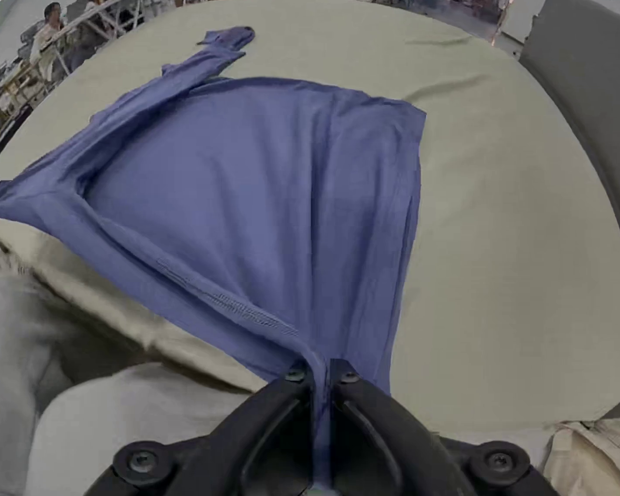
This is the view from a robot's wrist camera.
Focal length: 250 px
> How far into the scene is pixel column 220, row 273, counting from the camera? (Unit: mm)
147 mm
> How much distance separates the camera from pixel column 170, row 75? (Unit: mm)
260 mm
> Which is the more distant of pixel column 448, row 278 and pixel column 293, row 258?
pixel column 448, row 278
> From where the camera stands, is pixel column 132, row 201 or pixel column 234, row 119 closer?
pixel column 132, row 201
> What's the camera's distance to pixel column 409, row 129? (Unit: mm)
231 mm
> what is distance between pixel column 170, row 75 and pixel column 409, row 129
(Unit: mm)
328 mm
